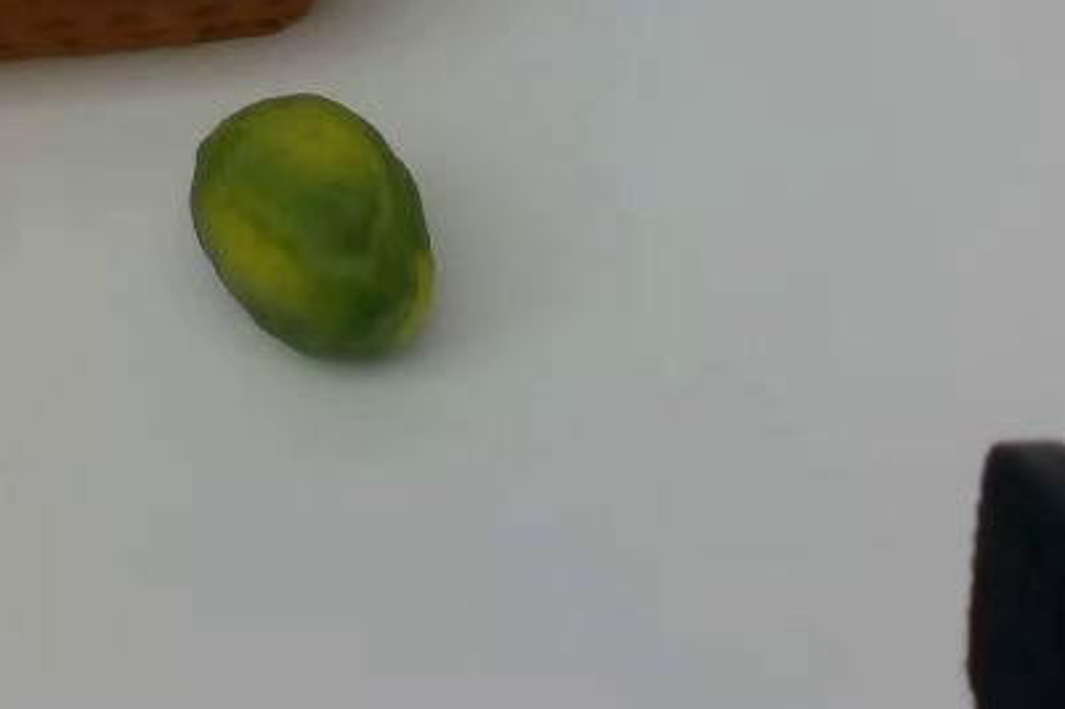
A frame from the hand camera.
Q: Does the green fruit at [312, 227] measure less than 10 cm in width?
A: Yes.
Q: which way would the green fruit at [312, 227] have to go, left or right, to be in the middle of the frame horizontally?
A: Right.
